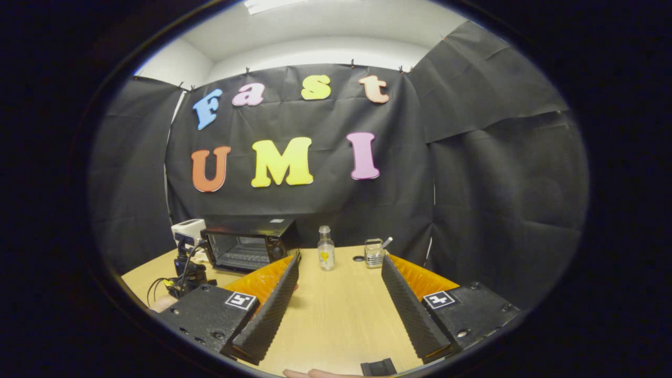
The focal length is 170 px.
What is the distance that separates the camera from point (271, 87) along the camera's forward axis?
32.77 inches

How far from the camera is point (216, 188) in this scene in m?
0.79

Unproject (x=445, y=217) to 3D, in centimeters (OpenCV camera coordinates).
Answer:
(55.0, 14.2, 72.4)

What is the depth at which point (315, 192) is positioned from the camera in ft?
2.77

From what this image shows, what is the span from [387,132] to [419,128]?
0.721ft

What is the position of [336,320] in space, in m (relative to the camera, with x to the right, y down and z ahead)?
(-0.003, 0.331, 0.278)

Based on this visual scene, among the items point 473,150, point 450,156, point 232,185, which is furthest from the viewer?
point 232,185

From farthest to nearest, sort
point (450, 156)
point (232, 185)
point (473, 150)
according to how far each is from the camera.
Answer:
1. point (232, 185)
2. point (450, 156)
3. point (473, 150)

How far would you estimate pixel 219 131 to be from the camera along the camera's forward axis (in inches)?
30.14

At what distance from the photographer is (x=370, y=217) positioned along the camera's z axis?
0.85 m

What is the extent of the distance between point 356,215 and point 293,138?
570 millimetres

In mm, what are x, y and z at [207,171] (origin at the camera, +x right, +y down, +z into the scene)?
(-764, -137, 769)

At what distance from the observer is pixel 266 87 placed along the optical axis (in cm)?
82.3

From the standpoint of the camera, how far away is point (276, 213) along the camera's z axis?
0.83 metres

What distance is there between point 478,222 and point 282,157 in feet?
3.30

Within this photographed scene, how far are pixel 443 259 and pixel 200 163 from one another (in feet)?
4.92

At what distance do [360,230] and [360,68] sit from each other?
1.23 metres

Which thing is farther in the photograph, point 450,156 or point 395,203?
point 395,203

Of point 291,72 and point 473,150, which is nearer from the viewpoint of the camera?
point 473,150

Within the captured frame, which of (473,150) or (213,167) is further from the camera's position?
(213,167)

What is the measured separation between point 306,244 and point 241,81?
4.112 ft

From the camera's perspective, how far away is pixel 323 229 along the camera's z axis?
0.54 meters

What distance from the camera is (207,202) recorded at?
787 millimetres
